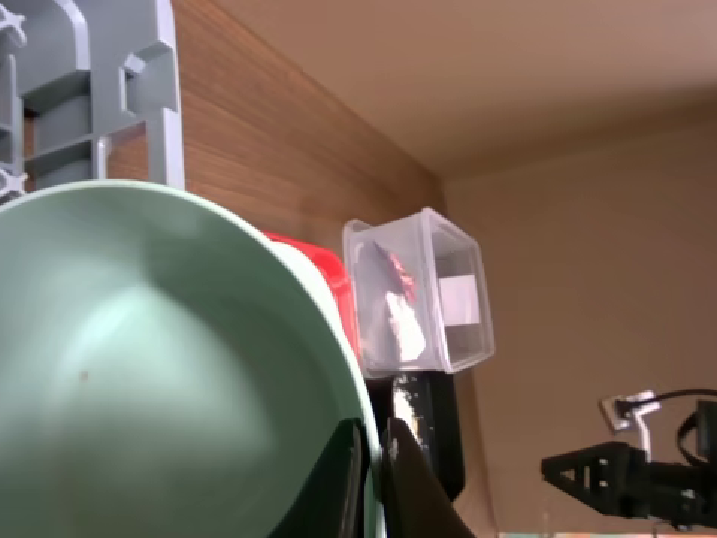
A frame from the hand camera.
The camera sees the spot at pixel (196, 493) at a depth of 4.9 inches.
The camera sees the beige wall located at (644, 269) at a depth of 36.0 inches.
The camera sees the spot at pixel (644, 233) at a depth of 36.1 inches.
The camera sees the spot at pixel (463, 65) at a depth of 23.1 inches.
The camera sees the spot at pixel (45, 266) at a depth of 4.7 inches.
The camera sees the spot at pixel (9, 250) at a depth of 4.4 inches.
